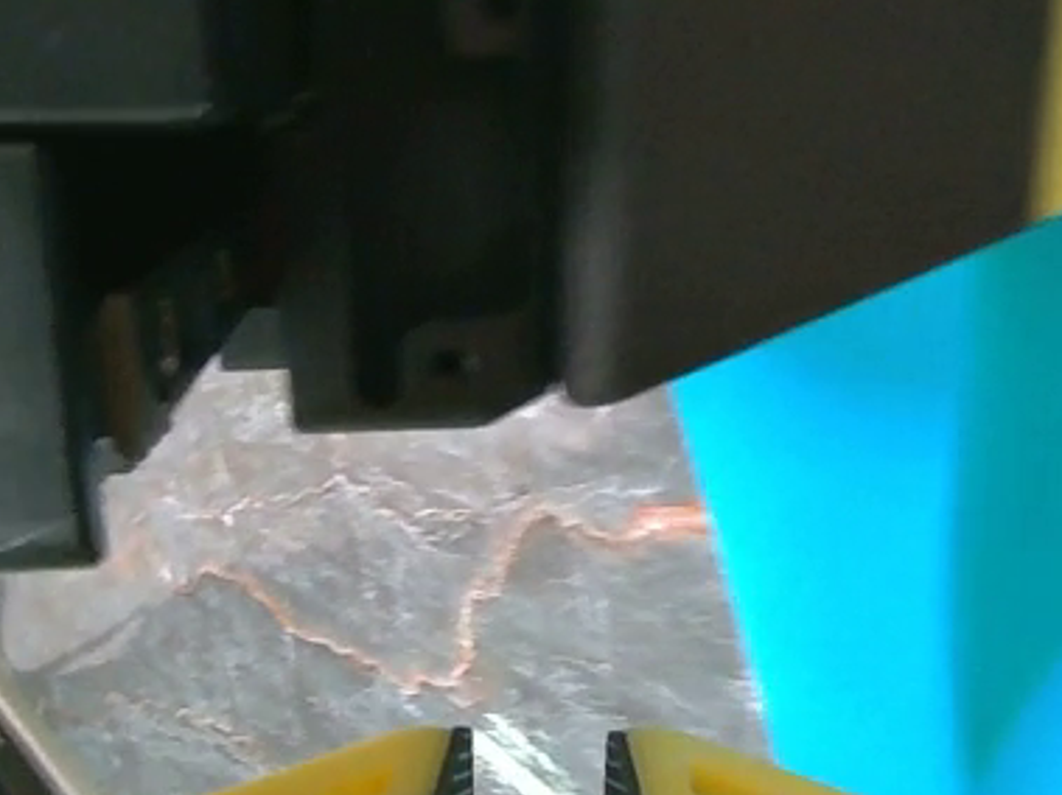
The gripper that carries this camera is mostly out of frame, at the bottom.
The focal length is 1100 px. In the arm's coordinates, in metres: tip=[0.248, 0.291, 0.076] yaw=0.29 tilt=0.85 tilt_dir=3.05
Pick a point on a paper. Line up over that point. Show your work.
Paper: at (1032, 513)
Where the gripper would land: (894, 593)
Error right in the picture ≈ 0.017 m
Error up in the picture ≈ 0.014 m
Picture right, in the arm's axes = (cos(yaw), sin(yaw)) = (cos(0.29), sin(0.29)) = (0.958, 0.286)
Picture up, in the arm's axes = (-sin(yaw), cos(yaw)) = (-0.286, 0.958)
Move = error right × picture right + error up × picture up = 0.017 × (0.958, 0.286) + 0.014 × (-0.286, 0.958) = (0.012, 0.018) m
New position = tip + move = (0.248, 0.291) + (0.012, 0.018) = (0.260, 0.309) m
Distance to move = √(0.012² + 0.018²) = 0.022 m
Already lined up (within 0.02 m)? 0.022 ≥ 0.02, so no
